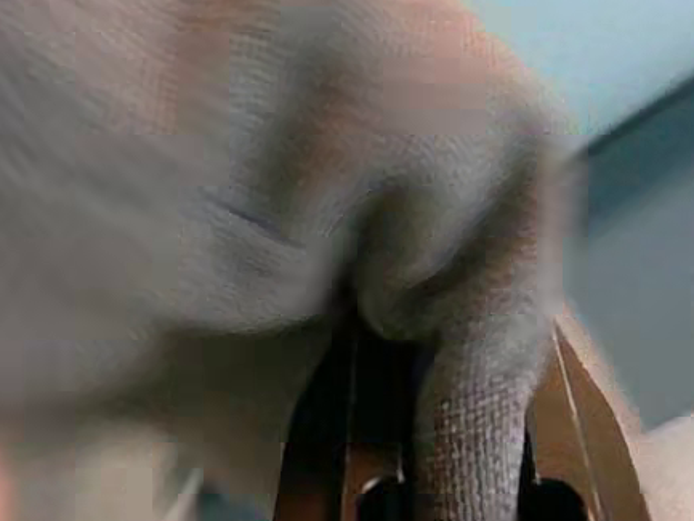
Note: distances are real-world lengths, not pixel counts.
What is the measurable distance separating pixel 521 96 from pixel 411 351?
0.100ft

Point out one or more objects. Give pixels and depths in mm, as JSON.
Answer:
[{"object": "fabric", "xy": [472, 436], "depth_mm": 67}]

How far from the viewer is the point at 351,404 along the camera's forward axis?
2.87 inches

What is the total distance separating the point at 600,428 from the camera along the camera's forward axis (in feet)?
0.225

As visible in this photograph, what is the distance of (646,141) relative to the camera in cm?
81.2

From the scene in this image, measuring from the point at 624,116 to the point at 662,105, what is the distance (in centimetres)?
5.1

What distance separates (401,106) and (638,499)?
44 mm

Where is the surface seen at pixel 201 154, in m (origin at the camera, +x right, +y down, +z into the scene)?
(-0.015, -0.011, 0.070)

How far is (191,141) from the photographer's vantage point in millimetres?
69

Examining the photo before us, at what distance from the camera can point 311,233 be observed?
74mm

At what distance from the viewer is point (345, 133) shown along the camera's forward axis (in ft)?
0.220

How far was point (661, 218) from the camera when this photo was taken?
2.556 feet

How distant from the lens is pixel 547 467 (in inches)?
2.56

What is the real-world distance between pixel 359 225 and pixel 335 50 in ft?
0.062

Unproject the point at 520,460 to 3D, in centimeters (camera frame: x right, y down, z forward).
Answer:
(1.7, 2.0, 6.6)
